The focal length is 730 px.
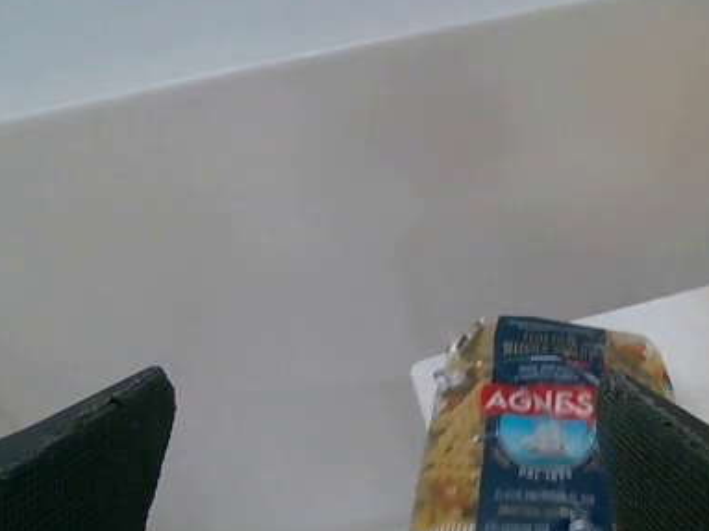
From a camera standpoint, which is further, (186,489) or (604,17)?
(186,489)

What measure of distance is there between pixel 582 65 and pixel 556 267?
170mm

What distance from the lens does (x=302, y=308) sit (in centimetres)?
60.3

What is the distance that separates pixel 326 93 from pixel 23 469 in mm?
438

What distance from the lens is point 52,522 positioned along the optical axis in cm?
10.0

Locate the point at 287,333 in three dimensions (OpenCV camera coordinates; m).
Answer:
(-0.055, 0.058, 0.617)

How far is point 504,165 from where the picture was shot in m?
0.545

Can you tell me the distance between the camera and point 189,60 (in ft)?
1.759

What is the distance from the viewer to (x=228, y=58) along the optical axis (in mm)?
537

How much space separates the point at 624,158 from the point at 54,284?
17.65 inches

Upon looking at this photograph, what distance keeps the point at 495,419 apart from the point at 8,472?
30.4 centimetres

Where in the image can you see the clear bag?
[539,518]

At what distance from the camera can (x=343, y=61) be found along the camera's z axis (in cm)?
49.7

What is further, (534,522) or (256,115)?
(256,115)

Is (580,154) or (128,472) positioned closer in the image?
(128,472)

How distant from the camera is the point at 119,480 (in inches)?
4.78

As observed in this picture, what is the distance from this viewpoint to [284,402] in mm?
661

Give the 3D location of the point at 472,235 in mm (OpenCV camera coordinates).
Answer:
(95, -23, 576)
